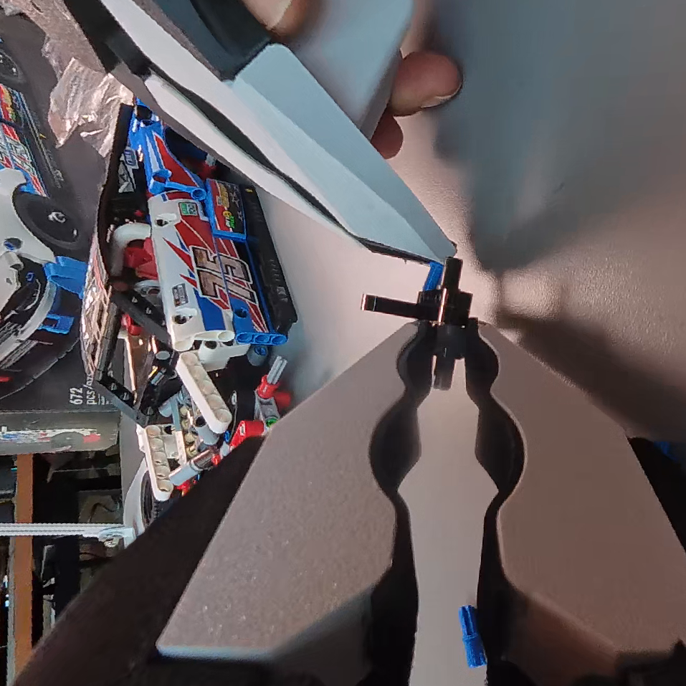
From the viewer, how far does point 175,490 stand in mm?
293

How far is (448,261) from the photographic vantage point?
5.64 inches

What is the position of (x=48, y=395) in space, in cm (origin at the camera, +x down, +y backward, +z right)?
(5.5, -61.5, -26.9)

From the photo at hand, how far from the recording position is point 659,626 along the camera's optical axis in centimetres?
5.9

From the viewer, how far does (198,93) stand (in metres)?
0.16

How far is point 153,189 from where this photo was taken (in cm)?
31.9

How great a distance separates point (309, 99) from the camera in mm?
139

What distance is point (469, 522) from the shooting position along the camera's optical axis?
158 mm

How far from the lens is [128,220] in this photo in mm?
319

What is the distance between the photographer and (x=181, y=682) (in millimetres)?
63
